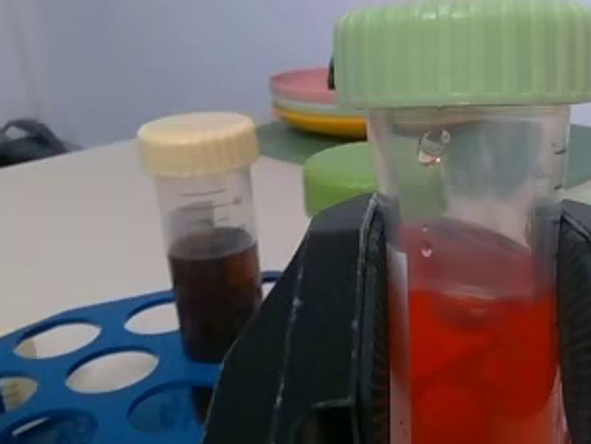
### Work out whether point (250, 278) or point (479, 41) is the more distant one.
point (250, 278)

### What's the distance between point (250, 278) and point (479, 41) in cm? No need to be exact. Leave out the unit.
16

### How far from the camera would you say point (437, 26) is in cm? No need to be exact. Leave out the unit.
8

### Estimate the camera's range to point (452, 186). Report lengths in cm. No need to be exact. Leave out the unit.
9

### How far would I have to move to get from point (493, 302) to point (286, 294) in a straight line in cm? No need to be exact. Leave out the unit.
3

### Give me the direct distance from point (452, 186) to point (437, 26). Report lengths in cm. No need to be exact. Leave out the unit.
2

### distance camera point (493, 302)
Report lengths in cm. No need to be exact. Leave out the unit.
9

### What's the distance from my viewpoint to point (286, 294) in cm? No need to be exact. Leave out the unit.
8

